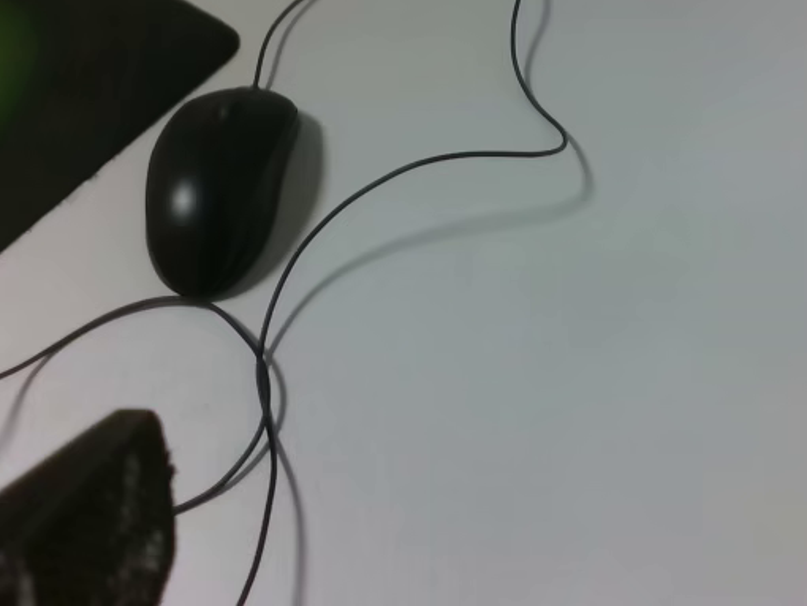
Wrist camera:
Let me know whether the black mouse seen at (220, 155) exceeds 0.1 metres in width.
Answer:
no
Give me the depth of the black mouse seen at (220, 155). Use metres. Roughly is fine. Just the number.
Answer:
0.44
